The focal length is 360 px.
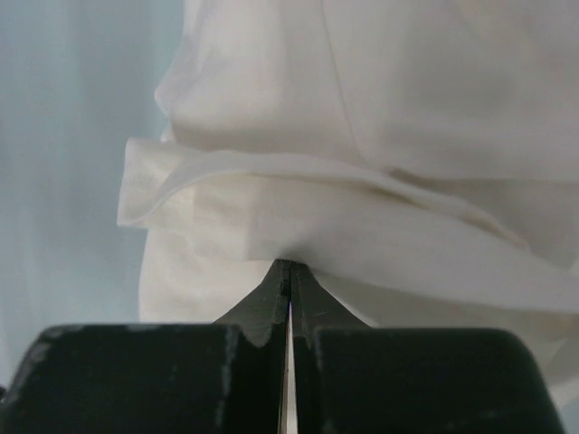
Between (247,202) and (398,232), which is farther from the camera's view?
(247,202)

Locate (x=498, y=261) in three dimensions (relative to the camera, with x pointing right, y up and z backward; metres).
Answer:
(0.073, -0.015, -0.126)

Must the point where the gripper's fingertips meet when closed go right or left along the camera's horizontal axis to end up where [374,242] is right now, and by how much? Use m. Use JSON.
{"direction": "right", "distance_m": 0.032}

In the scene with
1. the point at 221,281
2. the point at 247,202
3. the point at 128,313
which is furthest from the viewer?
the point at 128,313

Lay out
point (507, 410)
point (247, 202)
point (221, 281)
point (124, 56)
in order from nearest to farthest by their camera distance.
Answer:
point (507, 410)
point (247, 202)
point (221, 281)
point (124, 56)

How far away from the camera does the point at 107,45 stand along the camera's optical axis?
218 mm

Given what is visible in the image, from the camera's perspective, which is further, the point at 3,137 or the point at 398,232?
the point at 3,137

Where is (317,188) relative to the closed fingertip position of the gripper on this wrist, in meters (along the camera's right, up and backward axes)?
(0.011, 0.030, 0.002)

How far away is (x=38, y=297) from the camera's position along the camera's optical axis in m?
0.36

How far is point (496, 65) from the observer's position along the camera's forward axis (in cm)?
12.1

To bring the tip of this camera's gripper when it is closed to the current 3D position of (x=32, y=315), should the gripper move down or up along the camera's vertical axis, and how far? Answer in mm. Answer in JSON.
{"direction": "down", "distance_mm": 87}

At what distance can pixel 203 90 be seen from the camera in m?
0.16

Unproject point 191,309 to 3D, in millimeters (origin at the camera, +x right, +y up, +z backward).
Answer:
(-56, -49, -193)

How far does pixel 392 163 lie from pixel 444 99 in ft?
0.10

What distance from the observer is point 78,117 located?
0.823ft

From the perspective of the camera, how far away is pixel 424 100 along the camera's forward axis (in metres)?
0.13

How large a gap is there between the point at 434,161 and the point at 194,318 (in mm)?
146

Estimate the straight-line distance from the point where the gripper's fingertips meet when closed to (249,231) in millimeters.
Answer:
22

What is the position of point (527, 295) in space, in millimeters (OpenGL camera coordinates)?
(81, -26, -121)

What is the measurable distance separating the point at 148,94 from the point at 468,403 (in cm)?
22.8

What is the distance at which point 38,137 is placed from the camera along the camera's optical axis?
0.28m

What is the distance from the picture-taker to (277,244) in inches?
5.81

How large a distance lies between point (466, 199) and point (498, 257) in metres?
0.02

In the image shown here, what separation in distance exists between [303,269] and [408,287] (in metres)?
0.04

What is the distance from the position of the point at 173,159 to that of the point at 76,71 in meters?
0.15

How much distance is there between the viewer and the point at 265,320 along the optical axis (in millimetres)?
78
